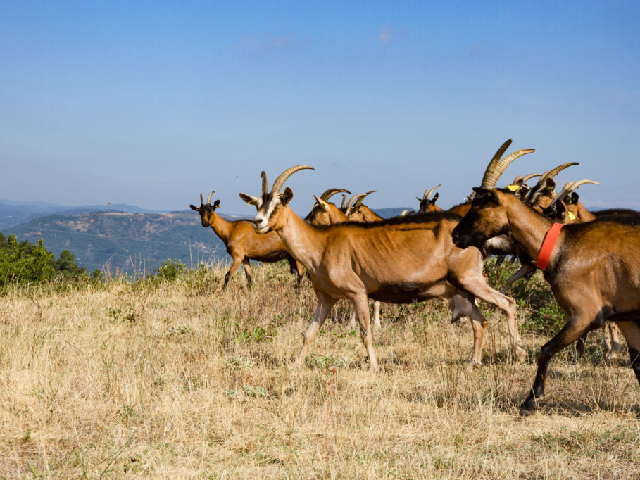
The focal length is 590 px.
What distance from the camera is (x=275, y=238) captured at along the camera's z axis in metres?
15.0

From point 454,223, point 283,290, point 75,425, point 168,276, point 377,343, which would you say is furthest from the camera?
point 168,276

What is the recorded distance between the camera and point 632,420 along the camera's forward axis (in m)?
5.59

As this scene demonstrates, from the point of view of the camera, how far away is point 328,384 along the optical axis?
663 cm

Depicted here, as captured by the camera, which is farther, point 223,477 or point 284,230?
point 284,230

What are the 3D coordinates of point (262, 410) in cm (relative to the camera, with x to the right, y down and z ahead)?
(-56, 168, 576)

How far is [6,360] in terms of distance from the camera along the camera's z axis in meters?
6.99

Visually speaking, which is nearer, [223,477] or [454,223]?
[223,477]

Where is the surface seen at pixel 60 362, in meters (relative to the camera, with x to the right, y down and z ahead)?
(-3.18, 1.50, 7.11)

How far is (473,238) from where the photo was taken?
6105 mm

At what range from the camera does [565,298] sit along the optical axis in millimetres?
5544

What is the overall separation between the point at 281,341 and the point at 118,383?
3.06m

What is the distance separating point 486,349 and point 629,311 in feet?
10.2

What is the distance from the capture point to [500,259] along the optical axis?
1268 centimetres

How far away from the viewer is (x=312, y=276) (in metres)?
7.81

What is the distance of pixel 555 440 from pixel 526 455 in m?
0.42

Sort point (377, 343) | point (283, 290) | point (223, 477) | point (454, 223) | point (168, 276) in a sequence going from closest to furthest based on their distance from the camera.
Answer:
point (223, 477) → point (454, 223) → point (377, 343) → point (283, 290) → point (168, 276)

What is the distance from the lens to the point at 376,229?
25.8 feet

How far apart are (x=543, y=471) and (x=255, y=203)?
4880 millimetres

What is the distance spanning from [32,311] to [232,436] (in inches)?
290

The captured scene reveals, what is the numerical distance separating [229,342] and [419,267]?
296 centimetres

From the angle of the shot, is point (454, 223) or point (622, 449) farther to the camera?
point (454, 223)

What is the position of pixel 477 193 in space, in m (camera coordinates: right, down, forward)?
(1.62, -0.48, 6.07)
